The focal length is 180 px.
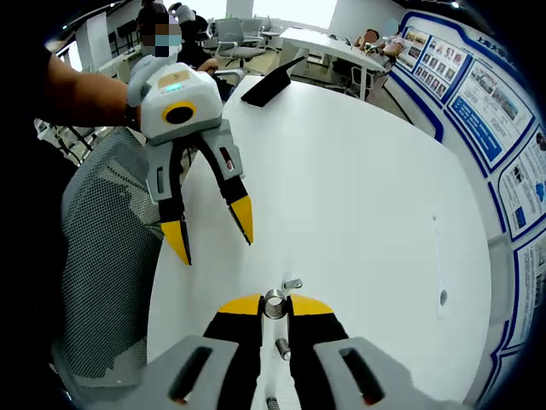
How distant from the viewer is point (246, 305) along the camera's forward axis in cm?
8.7

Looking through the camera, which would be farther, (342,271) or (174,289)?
(342,271)

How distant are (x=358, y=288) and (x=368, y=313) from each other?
0.158ft

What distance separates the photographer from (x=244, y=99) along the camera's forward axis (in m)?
0.42

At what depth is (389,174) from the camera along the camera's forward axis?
1.225 ft

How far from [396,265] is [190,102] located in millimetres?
380

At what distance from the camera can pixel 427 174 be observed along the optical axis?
16.50 inches

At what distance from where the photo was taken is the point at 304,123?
40.5 cm

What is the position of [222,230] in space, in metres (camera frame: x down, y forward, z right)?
(0.028, 0.263, -0.082)

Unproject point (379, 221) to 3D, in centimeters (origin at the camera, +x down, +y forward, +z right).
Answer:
(2.0, 30.9, 19.9)

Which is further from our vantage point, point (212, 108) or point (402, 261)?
point (402, 261)

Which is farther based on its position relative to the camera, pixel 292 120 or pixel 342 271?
pixel 292 120

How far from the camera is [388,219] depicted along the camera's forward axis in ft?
1.03

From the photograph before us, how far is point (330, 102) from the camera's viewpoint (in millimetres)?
487

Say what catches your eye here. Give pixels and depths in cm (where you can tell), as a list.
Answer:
- mesh chair [102,256]
- spring [274,303]: 11.1 cm
- bare pin [292,284]: 19.2 cm

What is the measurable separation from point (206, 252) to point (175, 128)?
0.18 metres

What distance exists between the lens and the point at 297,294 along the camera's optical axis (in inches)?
9.31

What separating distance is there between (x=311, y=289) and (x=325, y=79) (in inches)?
115.95
